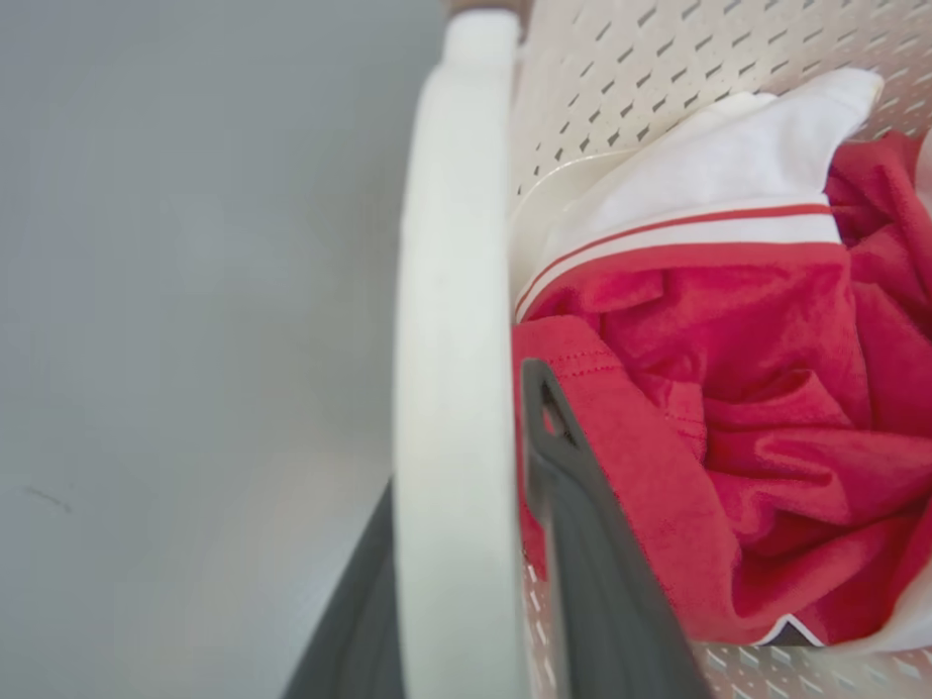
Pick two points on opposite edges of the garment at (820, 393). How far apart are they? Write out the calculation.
True size ≈ 16.7 cm
Edge pixels: (820, 77), (820, 643)
Size in the image = 643 − 77 = 566 px
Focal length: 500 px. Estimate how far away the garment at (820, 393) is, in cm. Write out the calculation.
Depth = focal length × true size ÷ size in the image = 500 × 16.7 ÷ 566 = 14.8 cm
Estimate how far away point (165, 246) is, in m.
0.205
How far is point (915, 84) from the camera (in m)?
0.148
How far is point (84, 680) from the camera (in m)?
0.195
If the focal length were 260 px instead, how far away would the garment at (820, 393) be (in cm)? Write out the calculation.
Depth = focal length × true size ÷ size in the image = 260 × 16.7 ÷ 566 = 7.7 cm
